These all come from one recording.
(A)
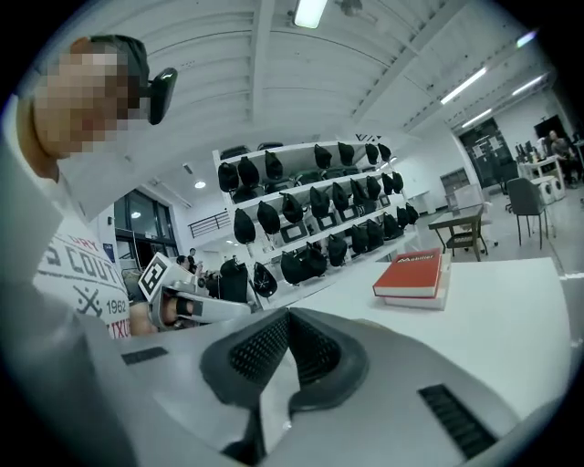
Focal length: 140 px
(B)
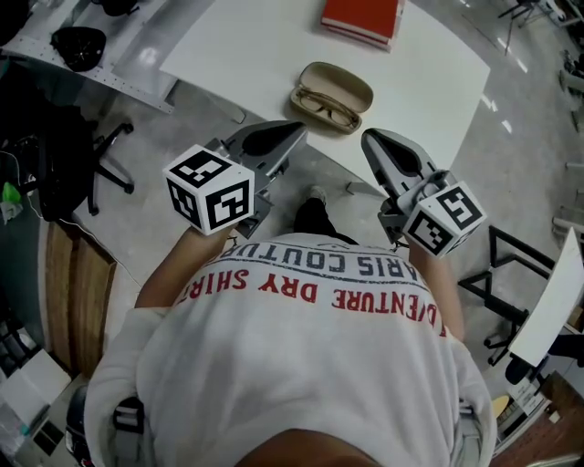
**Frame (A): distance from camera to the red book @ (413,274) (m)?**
0.30 m

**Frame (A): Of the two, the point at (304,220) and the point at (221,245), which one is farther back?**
The point at (221,245)

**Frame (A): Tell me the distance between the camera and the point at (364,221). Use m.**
1.18 m

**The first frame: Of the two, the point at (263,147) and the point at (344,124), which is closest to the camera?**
The point at (263,147)

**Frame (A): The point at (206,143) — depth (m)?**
1.55 m

